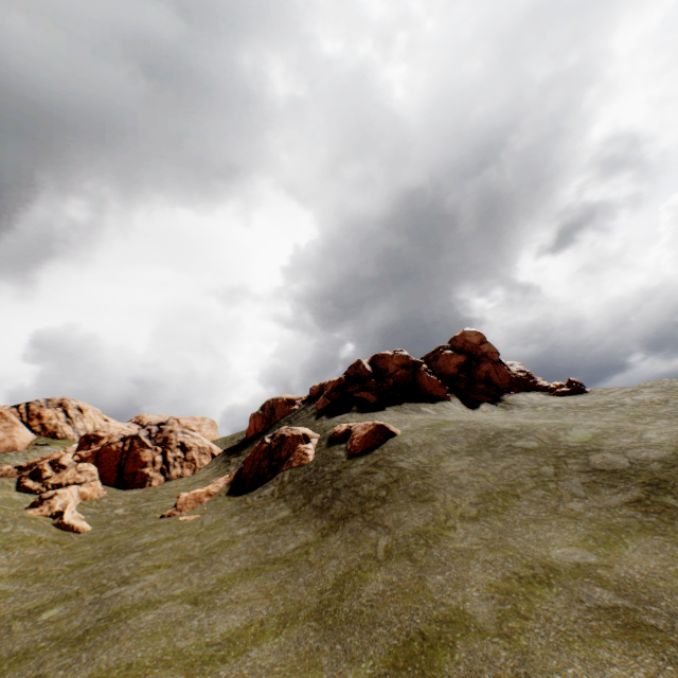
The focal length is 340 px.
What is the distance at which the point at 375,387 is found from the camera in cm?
2866

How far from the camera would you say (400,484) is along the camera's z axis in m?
14.2

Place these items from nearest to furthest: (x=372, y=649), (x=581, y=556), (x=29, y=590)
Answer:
(x=372, y=649) → (x=581, y=556) → (x=29, y=590)

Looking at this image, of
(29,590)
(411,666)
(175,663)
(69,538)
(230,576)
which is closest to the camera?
(411,666)

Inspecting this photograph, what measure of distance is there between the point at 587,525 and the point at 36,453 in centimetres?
4272

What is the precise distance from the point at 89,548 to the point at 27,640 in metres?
7.34

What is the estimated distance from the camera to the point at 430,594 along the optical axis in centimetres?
840

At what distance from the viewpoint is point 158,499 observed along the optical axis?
23.9 m

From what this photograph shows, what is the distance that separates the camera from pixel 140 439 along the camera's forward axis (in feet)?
103

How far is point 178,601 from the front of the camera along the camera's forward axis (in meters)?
10.5

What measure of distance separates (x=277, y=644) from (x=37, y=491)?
23.4m

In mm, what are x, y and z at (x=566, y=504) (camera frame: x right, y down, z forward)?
(7661, 5590, 11430)

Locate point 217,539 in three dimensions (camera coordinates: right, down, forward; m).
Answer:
(-5.31, 8.79, 14.84)

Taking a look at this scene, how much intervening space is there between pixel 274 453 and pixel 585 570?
1752cm

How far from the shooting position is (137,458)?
98.5ft

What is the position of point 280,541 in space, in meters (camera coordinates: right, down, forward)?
(-2.30, 7.95, 13.28)

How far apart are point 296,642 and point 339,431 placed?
44.6 ft

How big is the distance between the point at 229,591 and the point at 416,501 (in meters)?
7.05

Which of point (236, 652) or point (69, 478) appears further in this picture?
point (69, 478)

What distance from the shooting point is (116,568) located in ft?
45.2

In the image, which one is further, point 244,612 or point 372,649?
point 244,612

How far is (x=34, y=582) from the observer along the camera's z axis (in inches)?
538
